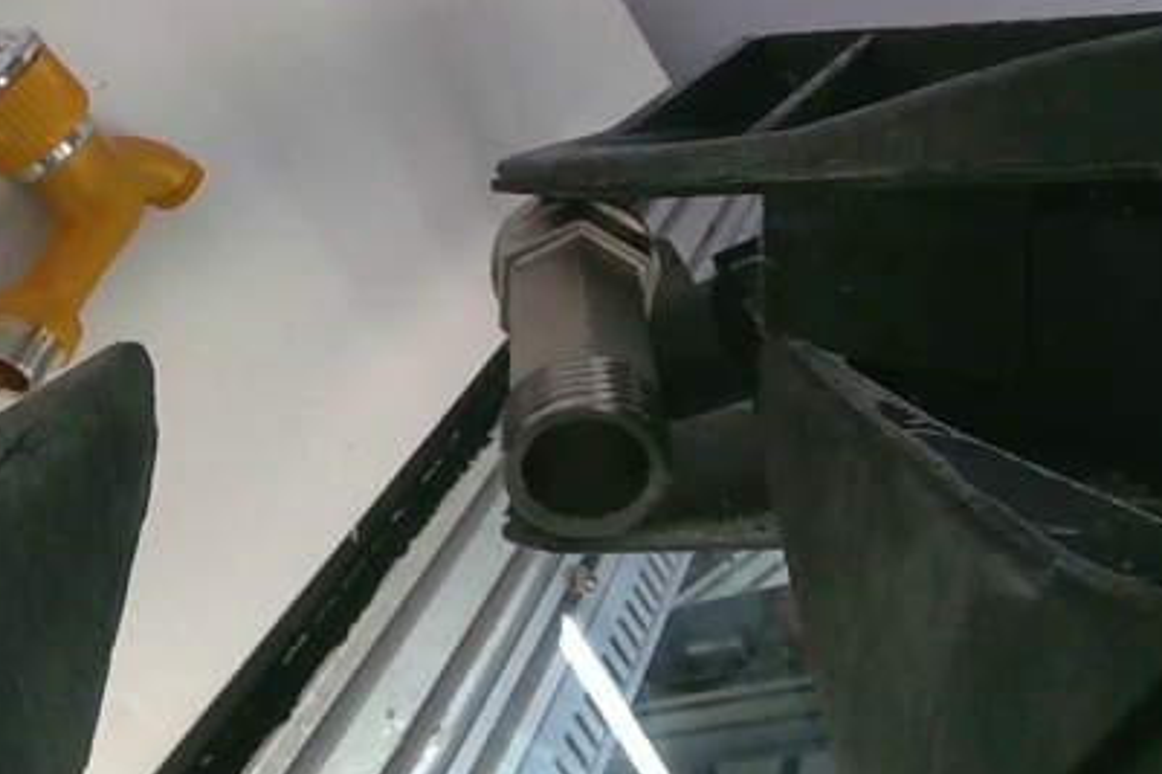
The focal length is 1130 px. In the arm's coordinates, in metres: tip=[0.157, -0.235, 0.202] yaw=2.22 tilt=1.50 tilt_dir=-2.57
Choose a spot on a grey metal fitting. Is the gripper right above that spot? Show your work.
Grey metal fitting: at (575, 259)
Going straight down, the gripper lands at: (455, 371)
Error right in the picture ≈ 0.007 m
Error up in the picture ≈ 0.015 m
Picture right, in the arm's axes = (cos(yaw), sin(yaw)) = (cos(2.22), sin(2.22)) = (-0.605, 0.797)
Picture up, in the arm's axes = (-sin(yaw), cos(yaw)) = (-0.797, -0.605)
Move = error right × picture right + error up × picture up = 0.007 × (-0.605, 0.797) + 0.015 × (-0.797, -0.605) = (-0.016, -0.003) m
Target = tip + move = (0.157, -0.235) + (-0.016, -0.003) = (0.141, -0.238) m
Distance to move = √((-0.016)² + (-0.003)²) = 0.016 m
Lined up (within 0.02 m)? 0.016 < 0.02, so yes
